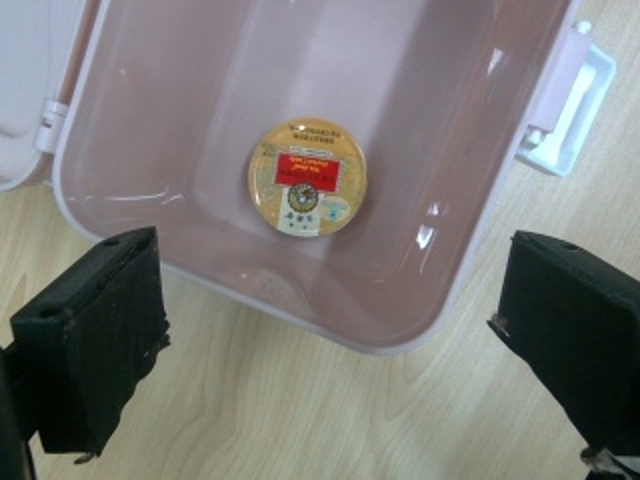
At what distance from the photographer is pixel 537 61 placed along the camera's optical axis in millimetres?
149

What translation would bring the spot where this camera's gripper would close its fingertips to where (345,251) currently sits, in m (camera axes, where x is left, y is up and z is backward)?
(-0.013, 0.001, -0.165)

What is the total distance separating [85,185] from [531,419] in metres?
0.290

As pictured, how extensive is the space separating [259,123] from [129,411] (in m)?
0.225

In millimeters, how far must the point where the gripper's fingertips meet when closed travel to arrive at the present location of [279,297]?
69

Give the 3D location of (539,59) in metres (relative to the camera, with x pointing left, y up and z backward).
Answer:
(-0.073, 0.060, -0.149)

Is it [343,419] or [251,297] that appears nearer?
[251,297]

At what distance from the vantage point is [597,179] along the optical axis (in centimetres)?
26.7

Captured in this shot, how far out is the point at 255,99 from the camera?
0.895ft

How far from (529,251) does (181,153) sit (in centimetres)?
20.9

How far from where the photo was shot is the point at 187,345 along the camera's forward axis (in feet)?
0.977

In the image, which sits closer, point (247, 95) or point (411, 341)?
point (411, 341)

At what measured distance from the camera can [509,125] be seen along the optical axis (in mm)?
152

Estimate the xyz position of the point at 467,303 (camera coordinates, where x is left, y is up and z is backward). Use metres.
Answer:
(-0.092, -0.040, -0.280)

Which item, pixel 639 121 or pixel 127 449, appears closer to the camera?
pixel 639 121

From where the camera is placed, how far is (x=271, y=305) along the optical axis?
6.32 inches

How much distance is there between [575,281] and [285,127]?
20.4 cm

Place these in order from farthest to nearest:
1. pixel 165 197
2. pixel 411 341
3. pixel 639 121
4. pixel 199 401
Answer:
pixel 199 401, pixel 639 121, pixel 165 197, pixel 411 341

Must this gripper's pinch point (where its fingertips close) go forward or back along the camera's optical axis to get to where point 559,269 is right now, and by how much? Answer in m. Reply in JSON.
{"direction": "back", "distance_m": 0.030}

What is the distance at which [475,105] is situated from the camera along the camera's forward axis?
250 millimetres

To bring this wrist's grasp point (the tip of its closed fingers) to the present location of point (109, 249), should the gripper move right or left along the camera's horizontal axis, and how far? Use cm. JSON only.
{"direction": "left", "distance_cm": 4.5}

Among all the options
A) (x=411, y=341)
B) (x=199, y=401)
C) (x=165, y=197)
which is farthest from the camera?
(x=199, y=401)

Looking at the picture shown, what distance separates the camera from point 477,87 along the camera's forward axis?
25.9cm

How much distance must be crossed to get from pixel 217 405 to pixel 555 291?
0.876 feet

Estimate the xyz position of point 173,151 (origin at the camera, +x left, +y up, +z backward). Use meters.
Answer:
(0.083, 0.050, -0.240)

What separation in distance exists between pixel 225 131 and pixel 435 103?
13.1 cm

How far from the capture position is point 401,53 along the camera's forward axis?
265 millimetres
